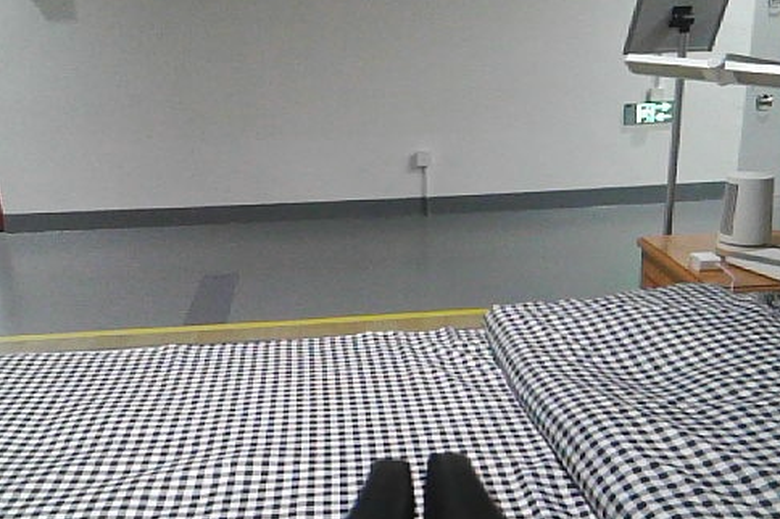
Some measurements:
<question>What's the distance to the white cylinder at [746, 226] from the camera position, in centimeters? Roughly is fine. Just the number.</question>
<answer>198</answer>
